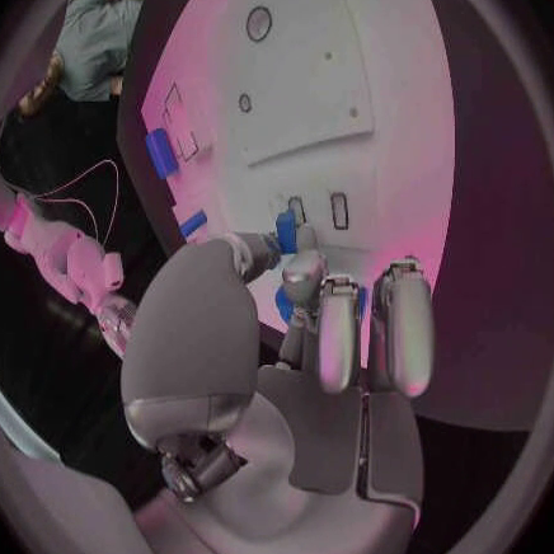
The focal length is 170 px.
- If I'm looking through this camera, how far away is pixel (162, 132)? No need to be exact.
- 0.17 m.
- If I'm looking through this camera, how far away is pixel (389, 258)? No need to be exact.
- 0.12 m.
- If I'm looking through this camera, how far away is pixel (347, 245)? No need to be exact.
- 0.13 m.
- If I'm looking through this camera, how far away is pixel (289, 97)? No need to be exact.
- 0.09 m.
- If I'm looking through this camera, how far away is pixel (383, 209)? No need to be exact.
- 0.11 m.
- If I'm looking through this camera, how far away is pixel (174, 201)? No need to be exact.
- 0.28 m.
